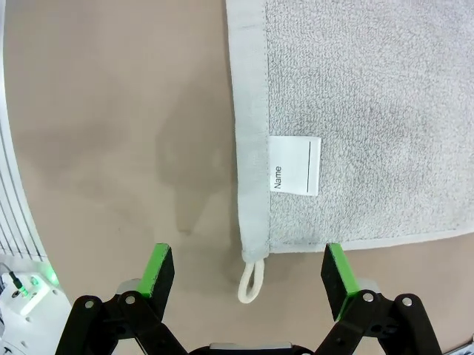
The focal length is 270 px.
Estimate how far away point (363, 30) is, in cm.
11.3
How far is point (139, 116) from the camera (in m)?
0.14
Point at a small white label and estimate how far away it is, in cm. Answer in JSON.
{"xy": [295, 155], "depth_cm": 14.0}
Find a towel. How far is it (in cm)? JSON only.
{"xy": [366, 77], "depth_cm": 12.3}
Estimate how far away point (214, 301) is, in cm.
18.4
